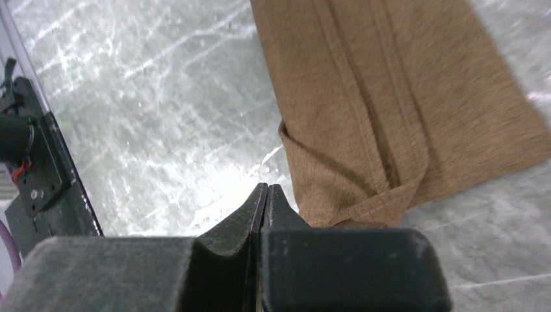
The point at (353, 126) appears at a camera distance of 0.216 m.
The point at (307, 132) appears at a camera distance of 0.222 m.
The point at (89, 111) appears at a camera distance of 0.343 m.
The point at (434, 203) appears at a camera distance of 0.197 m.
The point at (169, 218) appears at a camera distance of 0.276 m.
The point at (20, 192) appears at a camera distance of 0.357 m.
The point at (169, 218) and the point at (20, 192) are 0.239 m apart.
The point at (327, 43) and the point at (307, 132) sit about 0.076 m from each other.
